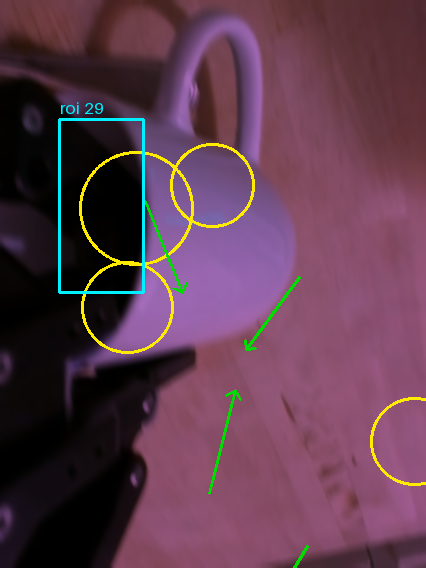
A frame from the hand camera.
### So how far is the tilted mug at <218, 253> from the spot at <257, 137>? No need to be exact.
7 cm.

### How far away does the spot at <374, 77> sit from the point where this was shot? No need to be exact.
18 cm.

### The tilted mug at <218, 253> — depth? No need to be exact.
13 cm.

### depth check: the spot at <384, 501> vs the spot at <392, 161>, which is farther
The spot at <384, 501>.

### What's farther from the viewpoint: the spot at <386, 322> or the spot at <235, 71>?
The spot at <386, 322>.

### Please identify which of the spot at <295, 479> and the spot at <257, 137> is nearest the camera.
The spot at <257, 137>.

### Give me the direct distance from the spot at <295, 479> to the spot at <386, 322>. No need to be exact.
18 cm.

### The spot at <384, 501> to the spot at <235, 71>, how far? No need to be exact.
38 cm.

